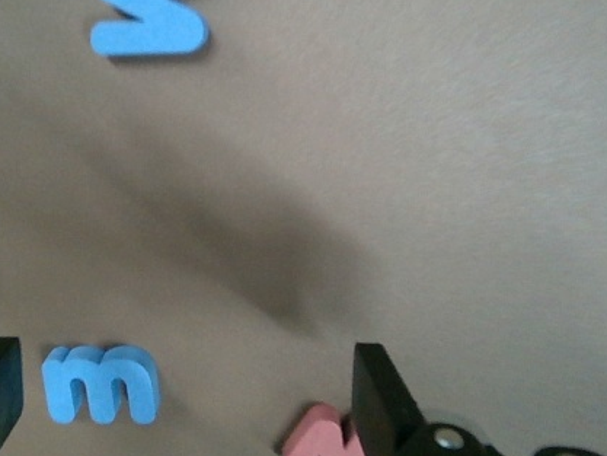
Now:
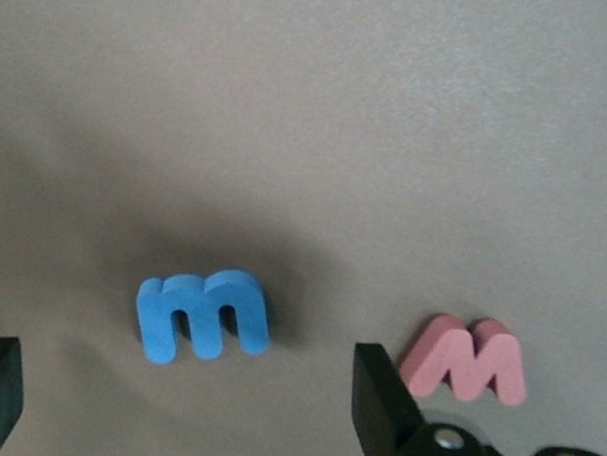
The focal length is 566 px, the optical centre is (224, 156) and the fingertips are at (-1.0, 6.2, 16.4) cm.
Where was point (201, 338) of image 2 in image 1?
[97, 405]
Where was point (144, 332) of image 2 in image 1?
[48, 395]
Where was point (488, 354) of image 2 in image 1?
[356, 447]
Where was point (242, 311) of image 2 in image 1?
[132, 385]
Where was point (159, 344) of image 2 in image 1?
[61, 406]
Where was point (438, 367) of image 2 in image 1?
[310, 453]
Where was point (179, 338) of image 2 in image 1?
[78, 403]
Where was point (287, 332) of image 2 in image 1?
[176, 406]
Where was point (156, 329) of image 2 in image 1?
[58, 393]
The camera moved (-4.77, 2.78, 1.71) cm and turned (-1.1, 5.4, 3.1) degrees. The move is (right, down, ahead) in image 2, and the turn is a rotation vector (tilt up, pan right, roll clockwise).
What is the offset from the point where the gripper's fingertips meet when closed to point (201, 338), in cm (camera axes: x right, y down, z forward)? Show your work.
Same point in image 1: (97, 405)
Lens distortion: small
With the camera's turn undone = (97, 405) rotated by (1.1, -5.4, -3.1) degrees = (55, 406)
Shift in x = 55 − 201 = -146 px
Pixels from centre = 55 − 224 = -169 px
Depth = (focal length × move right − pixels from centre × move ahead) ÷ shift = (566 × (-4.77) − (-169) × 1.71) ÷ (-146) = (-2699.82 − (-288.99)) ÷ (-146) = -2410.83 ÷ (-146) = 16.5 cm
Right of the camera = (x − centre x) × depth ÷ focal length = (201 − 224) × 16.5 ÷ 566 = -0.7 cm
Down from the camera = (y − centre y) × depth ÷ focal length = (338 − 156) × 16.5 ÷ 566 = 5.3 cm
Offset = (right, down, depth) − fingertips = (-0.7, 5.3, 16.5) − (-1.0, 6.2, 16.4) = (0.3, -0.9, 0.1) cm
Would closing now pinch that exact spot? yes
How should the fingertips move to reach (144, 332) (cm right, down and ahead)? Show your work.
Same point in image 1: (48, 395)
Lens distortion: small
With the camera's turn undone = (48, 395) rotated by (1.1, -5.4, -3.1) degrees = (3, 401)
Shift in x = 3 − 144 = -141 px
Pixels from centre = 3 − 224 = -221 px
Depth = (focal length × move right − pixels from centre × move ahead) ÷ shift = (566 × (-4.77) − (-221) × 1.71) ÷ (-141) = (-2699.82 − (-377.91)) ÷ (-141) = -2321.91 ÷ (-141) = 16.5 cm
Right of the camera = (x − centre x) × depth ÷ focal length = (144 − 224) × 16.5 ÷ 566 = -2.3 cm
Down from the camera = (y − centre y) × depth ÷ focal length = (332 − 156) × 16.5 ÷ 566 = 5.1 cm
Offset = (right, down, depth) − fingertips = (-2.3, 5.1, 16.5) − (-1.0, 6.2, 16.4) = (-1.3, -1.1, 0.1) cm
Would closing now pinch that exact spot? maybe
